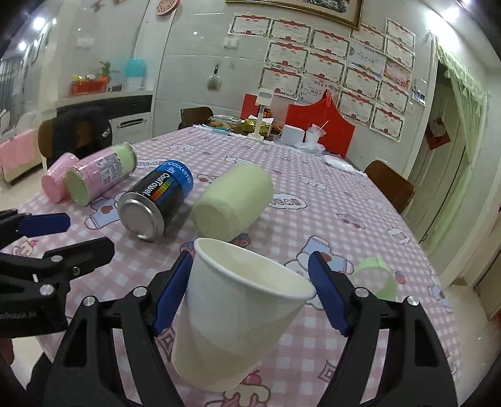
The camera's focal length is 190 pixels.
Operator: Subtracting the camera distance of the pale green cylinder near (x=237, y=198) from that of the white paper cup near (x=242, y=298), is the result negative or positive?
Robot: Negative.
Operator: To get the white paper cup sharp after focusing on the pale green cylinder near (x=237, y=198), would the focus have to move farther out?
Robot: No.
